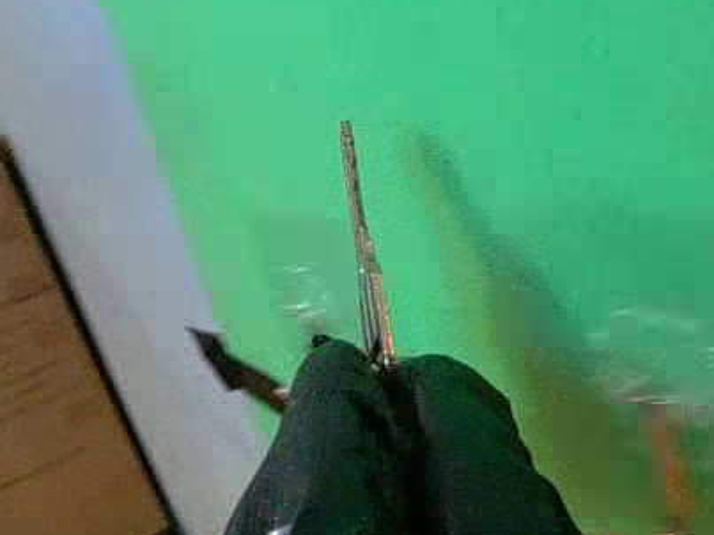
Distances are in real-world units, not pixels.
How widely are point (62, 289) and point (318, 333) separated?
1.574 ft

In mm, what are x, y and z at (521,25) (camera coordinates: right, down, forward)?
(21, -30, 93)

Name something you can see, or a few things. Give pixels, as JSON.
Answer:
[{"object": "thin key", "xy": [365, 257]}]

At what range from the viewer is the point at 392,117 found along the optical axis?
124mm

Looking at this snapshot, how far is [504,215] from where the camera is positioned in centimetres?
10.9

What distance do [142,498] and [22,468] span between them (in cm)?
11.1

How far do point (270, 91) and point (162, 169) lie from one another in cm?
10.6

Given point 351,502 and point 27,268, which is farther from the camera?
point 27,268

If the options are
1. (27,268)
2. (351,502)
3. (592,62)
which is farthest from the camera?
(27,268)

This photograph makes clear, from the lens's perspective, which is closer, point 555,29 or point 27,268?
point 555,29

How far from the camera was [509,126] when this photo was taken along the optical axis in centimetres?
10.2

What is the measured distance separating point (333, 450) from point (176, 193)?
7.68 inches

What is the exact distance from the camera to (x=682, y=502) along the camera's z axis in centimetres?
10.1

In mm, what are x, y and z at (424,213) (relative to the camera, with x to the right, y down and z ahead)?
(11, -9, 126)

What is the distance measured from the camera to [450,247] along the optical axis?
0.406ft

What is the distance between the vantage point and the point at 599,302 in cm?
9.9

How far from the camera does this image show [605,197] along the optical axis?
0.092 metres

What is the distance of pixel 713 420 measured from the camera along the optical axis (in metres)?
0.092
